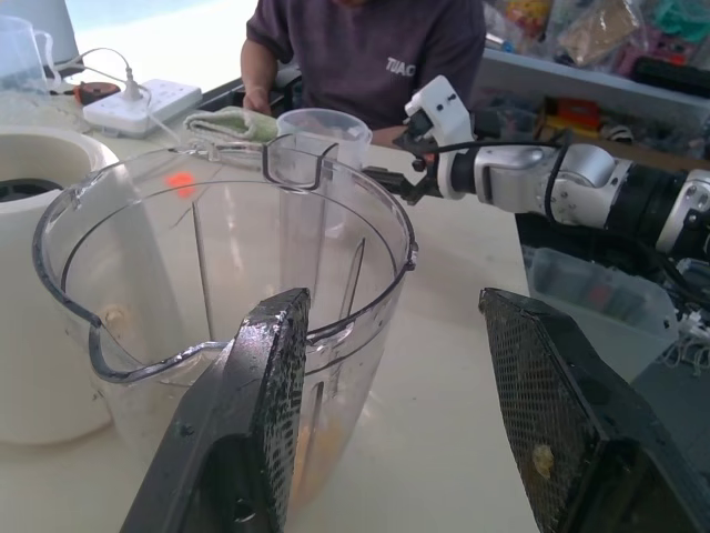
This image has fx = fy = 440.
Guess how far the spot at pixel [20, 197] is from the lens.
1) 23.4 centimetres
2) 50.4 centimetres
3) 108.4 centimetres
1
Which of the spot at pixel [294, 329] and the spot at pixel [600, 205] is at the front, depth-wise?
1) the spot at pixel [600, 205]
2) the spot at pixel [294, 329]
2
Tell me the distance from the camera to the spot at pixel [549, 190].
1) 36.7 centimetres
2) 292.9 centimetres
3) 146.6 centimetres
4) 73.4 centimetres
1
What is the true 3D distance from the spot at pixel [323, 351] to the spot at pixel [499, 342]?
1) 0.5 centimetres
2) 2.2 centimetres
3) 4.7 centimetres
4) 1.1 centimetres
3
How far is the spot at pixel [294, 329] from the spot at pixel [20, 197]?
1) 42.0 centimetres
2) 12.7 centimetres
3) 7.0 centimetres
4) 23.1 centimetres
4
Need depth of the spot at pixel [323, 351] from the camera.
1) 11.8 centimetres
2) 8.4 centimetres
1
